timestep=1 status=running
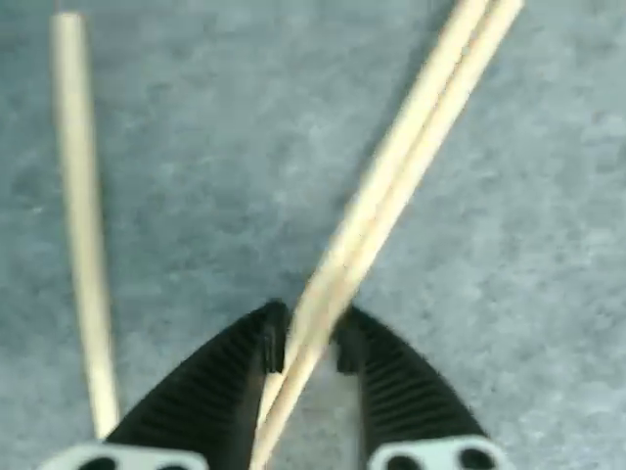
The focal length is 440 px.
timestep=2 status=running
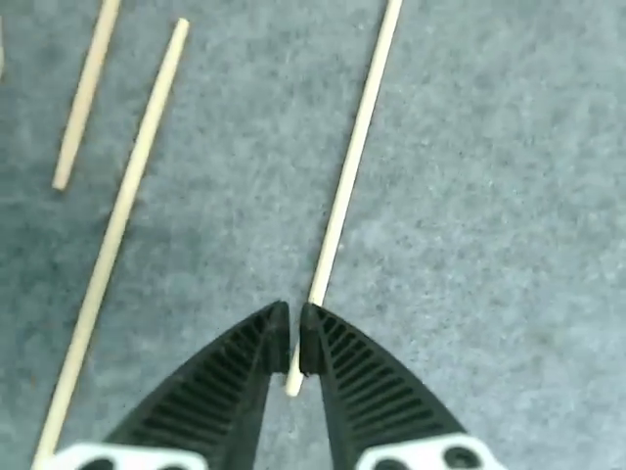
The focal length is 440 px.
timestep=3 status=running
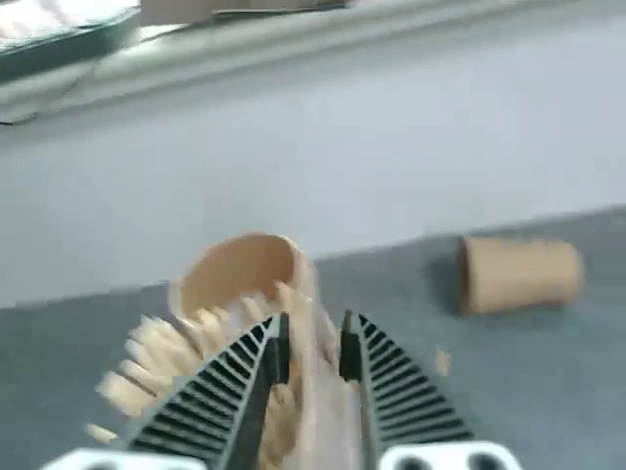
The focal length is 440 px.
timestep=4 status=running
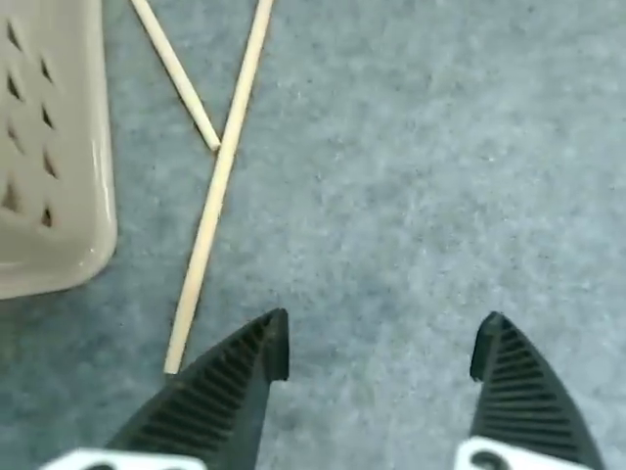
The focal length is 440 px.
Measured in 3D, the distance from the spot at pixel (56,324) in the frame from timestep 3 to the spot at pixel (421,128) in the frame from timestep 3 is 510 mm.
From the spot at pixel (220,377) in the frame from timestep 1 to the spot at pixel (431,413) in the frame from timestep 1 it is 45 mm.
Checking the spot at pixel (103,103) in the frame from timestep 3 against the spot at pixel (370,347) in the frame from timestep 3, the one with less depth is the spot at pixel (370,347) in the frame from timestep 3.
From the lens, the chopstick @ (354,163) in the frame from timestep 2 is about 193 mm away.
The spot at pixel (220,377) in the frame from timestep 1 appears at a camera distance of 97 mm.
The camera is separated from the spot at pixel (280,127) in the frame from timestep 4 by 185 mm.
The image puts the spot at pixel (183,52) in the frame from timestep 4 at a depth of 196 mm.
